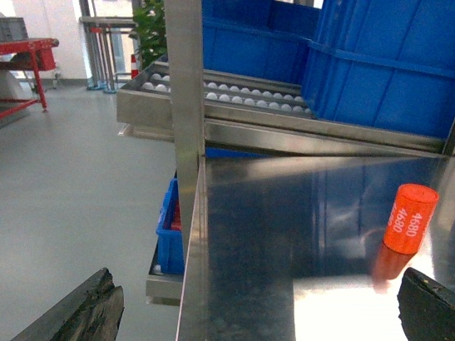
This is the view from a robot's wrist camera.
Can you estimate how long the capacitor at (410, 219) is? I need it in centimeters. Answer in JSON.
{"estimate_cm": 9.4}

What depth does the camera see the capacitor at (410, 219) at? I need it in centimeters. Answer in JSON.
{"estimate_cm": 42.1}

